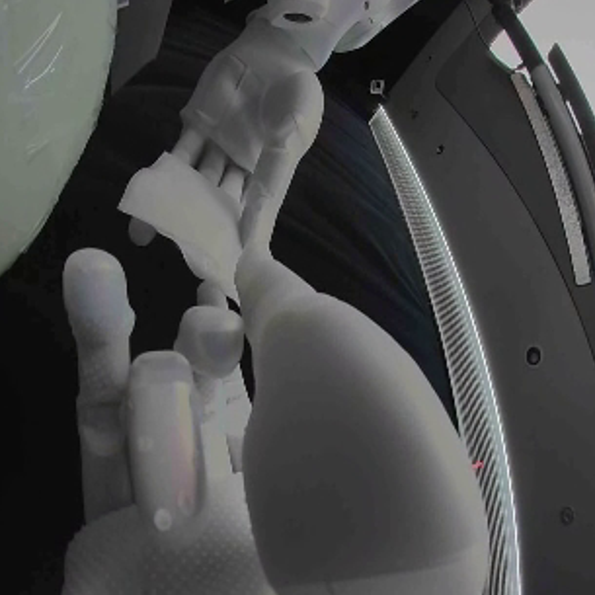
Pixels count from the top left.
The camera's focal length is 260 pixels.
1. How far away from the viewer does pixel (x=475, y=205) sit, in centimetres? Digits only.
142
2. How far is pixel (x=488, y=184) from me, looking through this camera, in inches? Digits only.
53
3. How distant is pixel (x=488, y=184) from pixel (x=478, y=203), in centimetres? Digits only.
12
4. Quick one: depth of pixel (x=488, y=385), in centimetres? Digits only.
105
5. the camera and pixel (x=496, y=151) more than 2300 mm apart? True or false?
False
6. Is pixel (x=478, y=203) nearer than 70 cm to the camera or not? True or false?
False
